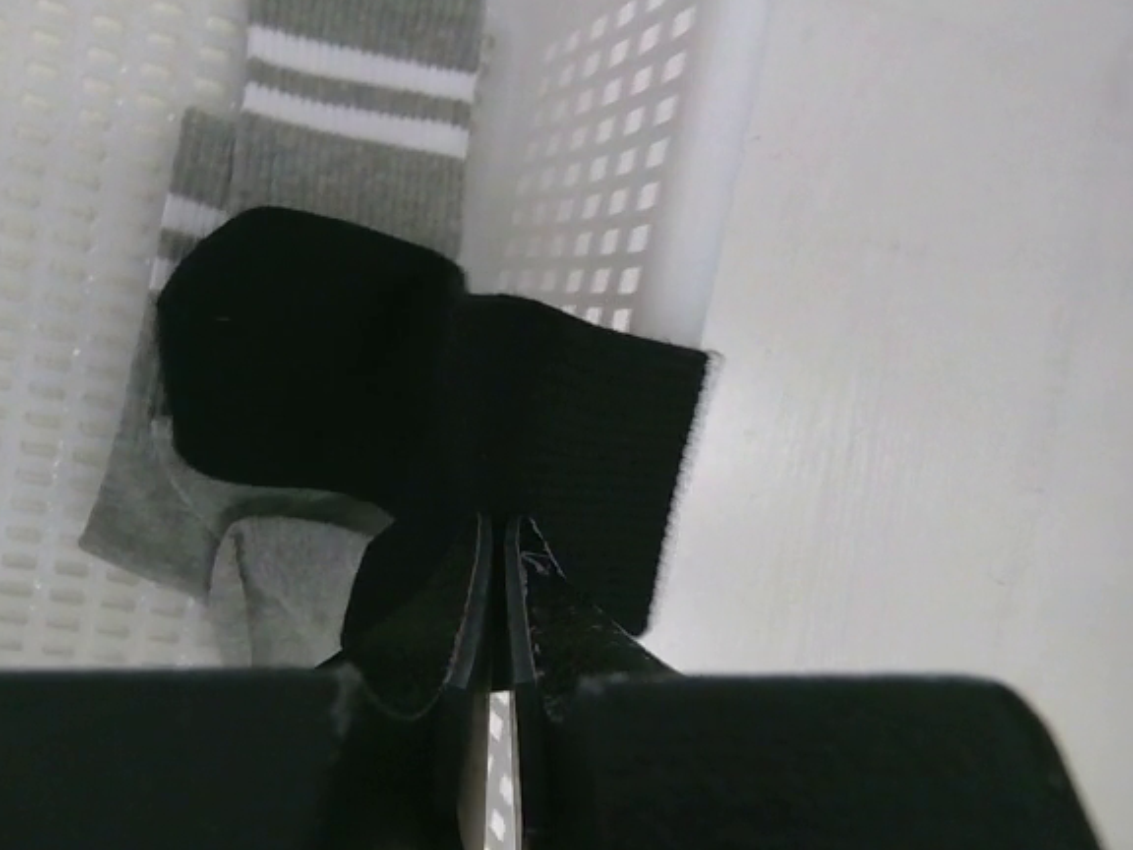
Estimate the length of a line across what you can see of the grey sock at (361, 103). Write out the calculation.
Real span ≈ 7.1 cm
Endpoints: (244, 90), (469, 115)
Span in pixels = √((469 − 244)² + (115 − 90)²) = 226 px
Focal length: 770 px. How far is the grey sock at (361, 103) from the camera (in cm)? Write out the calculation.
Depth = focal length × real span ÷ span in pixels = 770 × 7.1 ÷ 226 = 24.2 cm
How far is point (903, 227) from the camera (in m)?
0.309
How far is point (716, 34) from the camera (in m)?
0.178
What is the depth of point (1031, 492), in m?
0.338
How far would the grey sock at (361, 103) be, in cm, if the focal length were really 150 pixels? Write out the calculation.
Depth = focal length × real span ÷ span in pixels = 150 × 7.1 ÷ 226 = 4.7 cm
